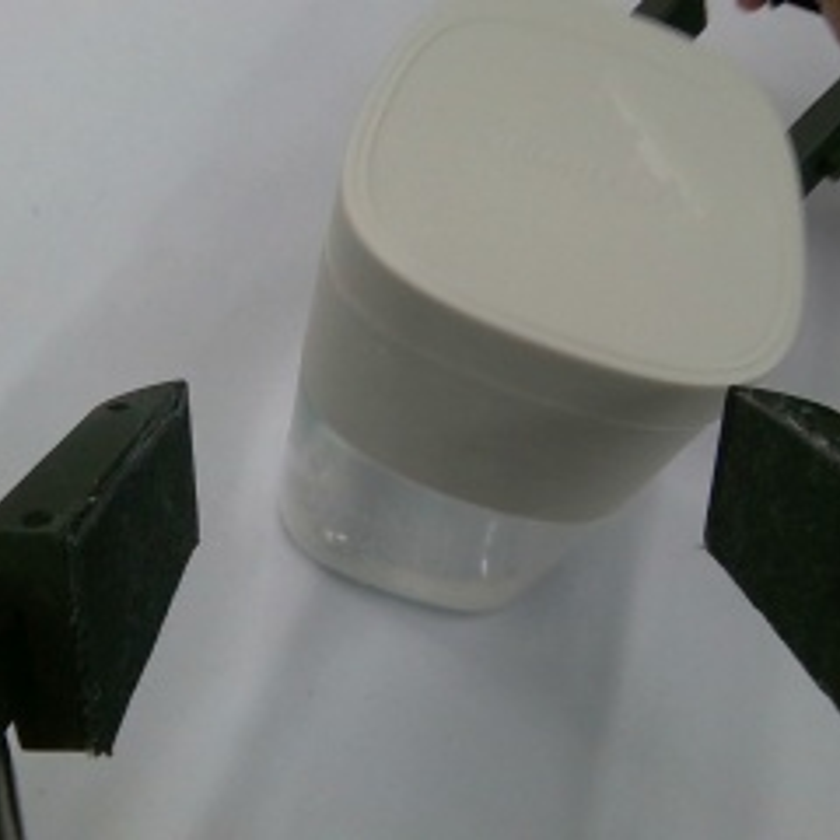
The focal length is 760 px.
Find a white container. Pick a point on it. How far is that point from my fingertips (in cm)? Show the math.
Where the fingertips would meet: at (445, 433), depth ≈ 11.2 cm
White container: at (561, 281), depth ≈ 11.1 cm
Ahead = object depth - fingertip depth = 11.1 - 11.2 = -0.1 cm
Right of the fingertips ≈ 1.7 cm
Down from the fingertips ≈ -2.2 cm
Straight-line distance = √(ahead² + right² + down²) = √((-0.1)² + 1.7² + (-2.2)²) = 2.8 cm
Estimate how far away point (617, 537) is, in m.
0.219
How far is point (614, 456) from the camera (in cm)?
11.8
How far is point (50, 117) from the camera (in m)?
0.263
